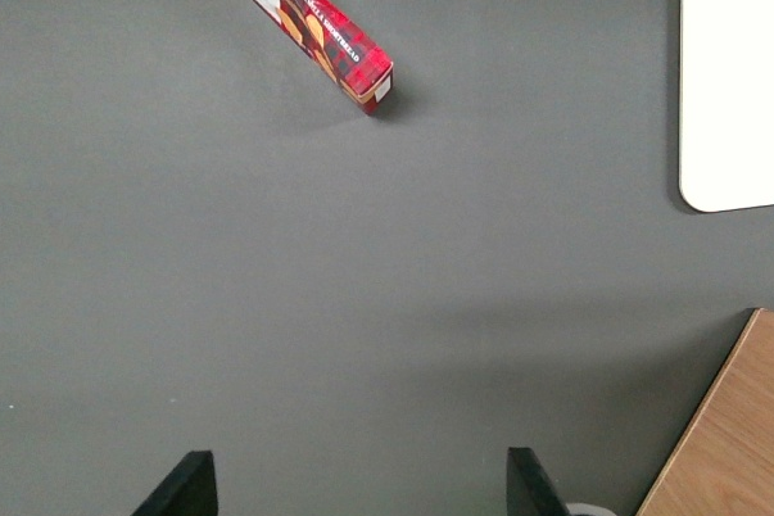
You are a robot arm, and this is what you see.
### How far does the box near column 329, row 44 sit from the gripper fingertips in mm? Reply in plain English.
Measured from the fingertips, the box near column 329, row 44 is 378 millimetres away.

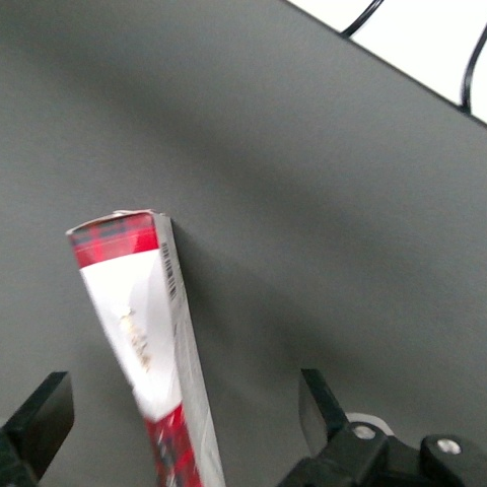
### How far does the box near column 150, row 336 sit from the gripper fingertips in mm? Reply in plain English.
Measured from the fingertips, the box near column 150, row 336 is 22 millimetres away.

